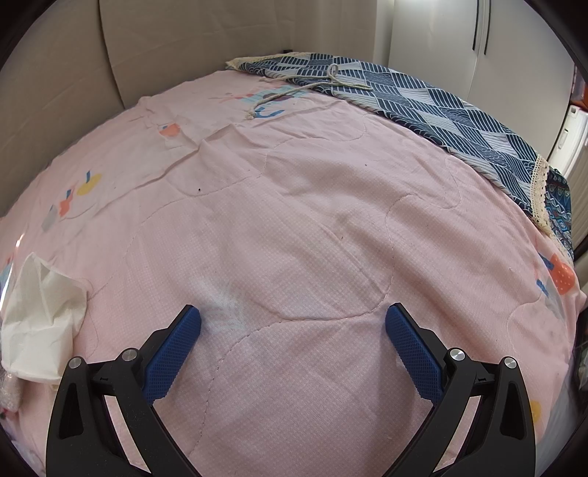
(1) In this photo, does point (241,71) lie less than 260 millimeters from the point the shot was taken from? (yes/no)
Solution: No.
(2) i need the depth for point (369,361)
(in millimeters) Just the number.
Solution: 94
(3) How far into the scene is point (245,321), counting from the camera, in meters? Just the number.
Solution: 0.109
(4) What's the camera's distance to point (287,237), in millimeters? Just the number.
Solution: 137
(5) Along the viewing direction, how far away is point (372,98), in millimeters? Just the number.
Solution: 300
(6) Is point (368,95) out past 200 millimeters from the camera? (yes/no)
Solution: Yes.
